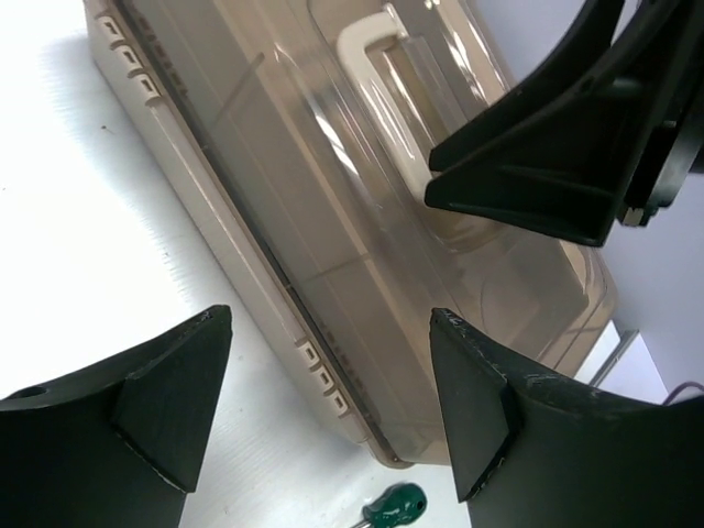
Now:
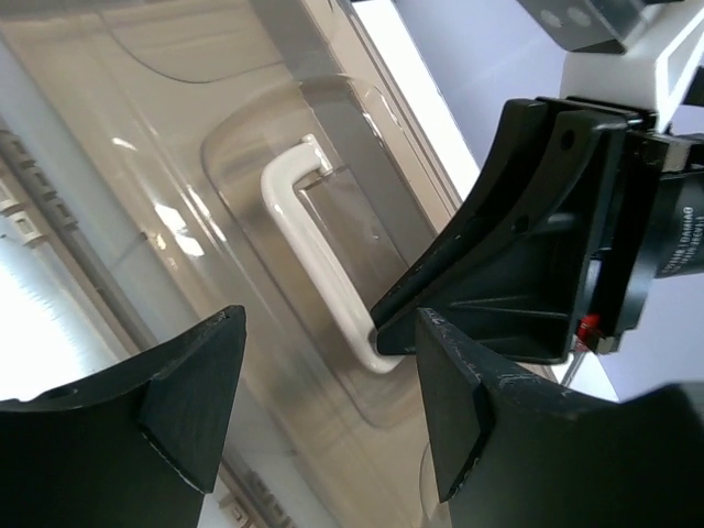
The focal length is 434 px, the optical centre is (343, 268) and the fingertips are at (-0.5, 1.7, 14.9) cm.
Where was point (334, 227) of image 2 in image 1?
[409, 83]
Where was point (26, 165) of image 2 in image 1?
[150, 38]
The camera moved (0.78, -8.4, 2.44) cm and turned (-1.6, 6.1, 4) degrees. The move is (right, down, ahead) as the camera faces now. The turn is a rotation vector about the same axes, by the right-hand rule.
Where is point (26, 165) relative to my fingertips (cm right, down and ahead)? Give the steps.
Same point in image 1: (150, 38)
Lens distortion: small
Corrected for the turn = (150, 38) rotated by (1.6, -6.1, -4) degrees = (70, 25)
Shift in y = 25 - 165 = -140 px
Pixels from centre = 25 - 268 = -243 px
Depth = (focal length × move down - pixels from centre × move ahead) / shift = (434 × (-8.4) - (-243) × 2.44) / (-140) = (-3645.6 - (-592.92)) / (-140) = -3052.68 / (-140) = 21.8 cm
Right of the camera ≈ -16.1 cm
Down from the camera ≈ -5.3 cm
From the fingertips = (right, down, depth) - fingertips = (-16.1, -5.3, 21.8) - (-0.5, 1.7, 14.9) = (-15.6, -7.0, 6.9) cm
Would the fingertips close on that exact spot? no
